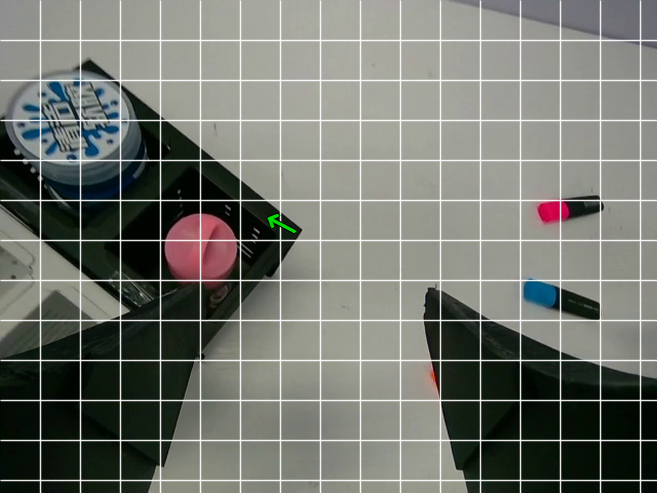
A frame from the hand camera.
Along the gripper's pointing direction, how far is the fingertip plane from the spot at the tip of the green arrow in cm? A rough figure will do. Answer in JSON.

{"answer_cm": 11}

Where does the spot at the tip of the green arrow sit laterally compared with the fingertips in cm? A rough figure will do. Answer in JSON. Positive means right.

{"right_cm": -3}

